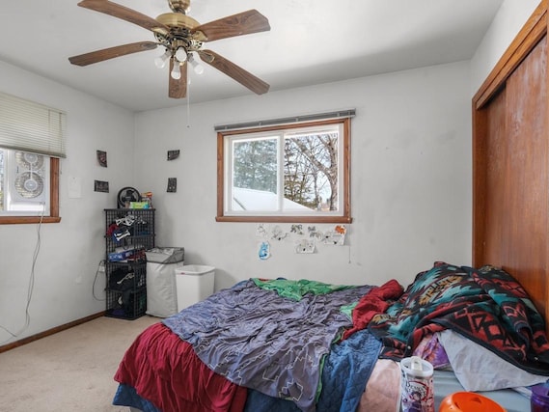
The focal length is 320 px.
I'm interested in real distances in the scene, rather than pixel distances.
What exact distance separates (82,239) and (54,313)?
0.75 meters

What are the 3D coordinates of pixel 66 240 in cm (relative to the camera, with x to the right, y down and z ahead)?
(-212, 35, 324)

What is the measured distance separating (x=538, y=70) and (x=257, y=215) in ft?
8.40

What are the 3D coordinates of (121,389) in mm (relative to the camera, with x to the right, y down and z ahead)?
(-849, 1015, 1765)

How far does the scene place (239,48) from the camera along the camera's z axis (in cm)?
247

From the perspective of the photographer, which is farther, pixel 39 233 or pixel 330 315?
pixel 39 233

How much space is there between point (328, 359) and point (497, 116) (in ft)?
6.44

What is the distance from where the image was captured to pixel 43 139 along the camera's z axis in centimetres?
304

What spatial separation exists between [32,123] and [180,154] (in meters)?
1.41

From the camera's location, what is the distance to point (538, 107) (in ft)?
4.82

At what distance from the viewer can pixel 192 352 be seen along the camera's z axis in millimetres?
1637

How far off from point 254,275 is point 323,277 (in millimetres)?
767

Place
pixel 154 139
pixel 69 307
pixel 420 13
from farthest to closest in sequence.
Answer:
1. pixel 154 139
2. pixel 69 307
3. pixel 420 13

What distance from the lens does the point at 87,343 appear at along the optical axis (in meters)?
2.87

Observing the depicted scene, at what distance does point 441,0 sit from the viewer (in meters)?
1.90

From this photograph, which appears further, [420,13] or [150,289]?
[150,289]

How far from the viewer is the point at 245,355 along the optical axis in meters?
1.56

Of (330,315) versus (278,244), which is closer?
(330,315)

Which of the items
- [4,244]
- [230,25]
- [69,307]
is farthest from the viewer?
[69,307]

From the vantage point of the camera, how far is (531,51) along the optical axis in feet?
5.09

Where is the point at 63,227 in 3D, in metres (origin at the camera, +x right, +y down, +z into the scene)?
(-2.13, 0.21, 3.22)

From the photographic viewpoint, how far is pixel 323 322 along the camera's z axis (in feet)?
6.34

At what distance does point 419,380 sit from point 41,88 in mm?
3732
